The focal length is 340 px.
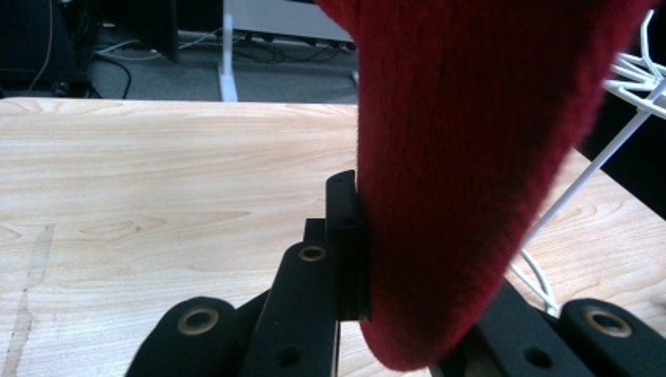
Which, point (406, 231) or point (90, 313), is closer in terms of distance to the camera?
point (406, 231)

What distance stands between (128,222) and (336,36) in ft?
5.29

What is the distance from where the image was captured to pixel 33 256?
244 millimetres

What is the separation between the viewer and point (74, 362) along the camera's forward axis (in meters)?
0.20

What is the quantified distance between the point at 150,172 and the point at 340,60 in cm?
194.8

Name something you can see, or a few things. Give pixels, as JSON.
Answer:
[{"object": "red cloth", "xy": [472, 157]}]

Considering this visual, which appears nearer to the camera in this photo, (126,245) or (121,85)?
(126,245)

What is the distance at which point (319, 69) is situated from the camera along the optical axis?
1.94 meters

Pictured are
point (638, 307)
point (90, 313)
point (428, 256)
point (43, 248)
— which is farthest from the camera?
point (638, 307)

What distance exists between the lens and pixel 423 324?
0.07m

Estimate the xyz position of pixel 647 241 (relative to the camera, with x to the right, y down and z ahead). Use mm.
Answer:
(403, 67, 433)

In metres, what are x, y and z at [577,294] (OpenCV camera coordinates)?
(0.244, 0.106, 0.338)

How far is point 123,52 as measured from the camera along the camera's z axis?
1591mm

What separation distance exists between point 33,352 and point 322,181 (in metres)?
0.26

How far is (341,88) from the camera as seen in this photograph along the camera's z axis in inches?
72.17

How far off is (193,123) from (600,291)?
0.48m

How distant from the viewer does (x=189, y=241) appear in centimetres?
28.3

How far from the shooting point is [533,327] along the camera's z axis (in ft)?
0.18
